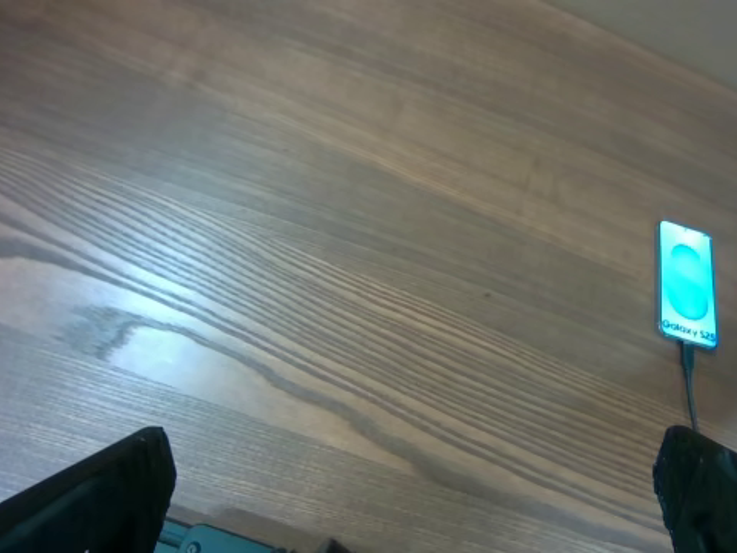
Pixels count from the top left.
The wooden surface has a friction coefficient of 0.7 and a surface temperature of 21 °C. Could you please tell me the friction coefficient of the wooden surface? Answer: The friction coefficient of the wooden surface is 0.7.
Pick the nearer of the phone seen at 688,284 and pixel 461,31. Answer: The phone seen at 688,284.
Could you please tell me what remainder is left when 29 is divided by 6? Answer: A remainder of 5
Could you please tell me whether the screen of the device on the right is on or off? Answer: The screen is on and lit up.
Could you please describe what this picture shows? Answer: A brown wood-grain surface with a lit phone plugged into a dark cable on the right, two dark gripper fingers at the lower corners, and part of a teal object at the bottom edge.
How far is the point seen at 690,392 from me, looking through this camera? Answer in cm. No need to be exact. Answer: 47 cm.
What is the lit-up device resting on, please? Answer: A wooden surface
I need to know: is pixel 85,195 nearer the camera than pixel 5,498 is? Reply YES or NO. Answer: NO.
